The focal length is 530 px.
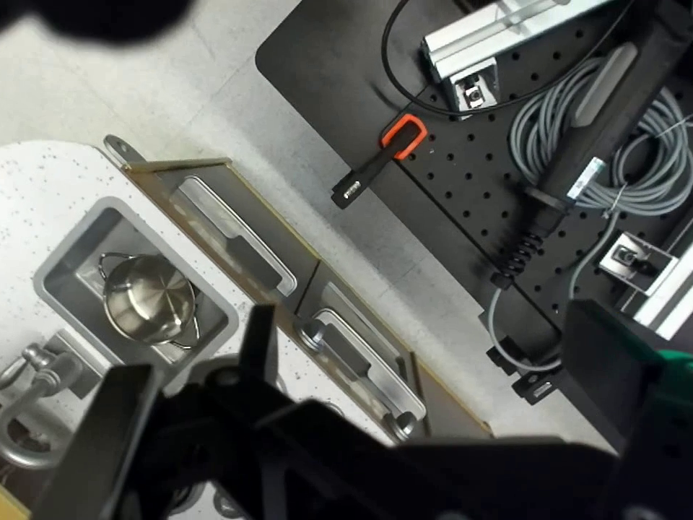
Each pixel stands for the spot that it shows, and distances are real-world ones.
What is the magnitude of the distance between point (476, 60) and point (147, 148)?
0.96m

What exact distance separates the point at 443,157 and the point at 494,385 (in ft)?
3.14

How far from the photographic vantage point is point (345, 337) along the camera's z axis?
837mm

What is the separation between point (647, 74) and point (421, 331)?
931 mm

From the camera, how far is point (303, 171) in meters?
1.21

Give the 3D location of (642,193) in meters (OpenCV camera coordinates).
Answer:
(0.258, -0.058, 0.471)

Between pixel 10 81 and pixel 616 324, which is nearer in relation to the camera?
pixel 616 324

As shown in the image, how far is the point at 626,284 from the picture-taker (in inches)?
20.18

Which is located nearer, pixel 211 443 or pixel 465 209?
pixel 211 443

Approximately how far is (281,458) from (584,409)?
559 mm

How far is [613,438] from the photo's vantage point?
57.2cm

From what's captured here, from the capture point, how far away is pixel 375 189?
0.52 meters

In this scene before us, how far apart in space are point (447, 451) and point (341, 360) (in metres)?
0.72

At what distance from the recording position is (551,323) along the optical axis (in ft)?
1.78

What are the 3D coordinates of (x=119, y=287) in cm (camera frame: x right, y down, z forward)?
(-32.5, 3.9, 74.7)

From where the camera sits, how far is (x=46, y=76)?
3.875 ft

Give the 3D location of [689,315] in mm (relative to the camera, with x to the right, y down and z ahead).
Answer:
(303, 49, 480)

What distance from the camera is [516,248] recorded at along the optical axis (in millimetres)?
495

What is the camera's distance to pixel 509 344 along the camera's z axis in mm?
597

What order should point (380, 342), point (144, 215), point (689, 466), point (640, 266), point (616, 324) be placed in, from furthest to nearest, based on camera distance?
point (380, 342) → point (144, 215) → point (640, 266) → point (616, 324) → point (689, 466)

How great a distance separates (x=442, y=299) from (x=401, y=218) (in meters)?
0.79

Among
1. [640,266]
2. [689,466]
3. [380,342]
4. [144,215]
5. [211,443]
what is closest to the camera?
[689,466]

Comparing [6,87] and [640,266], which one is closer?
[640,266]
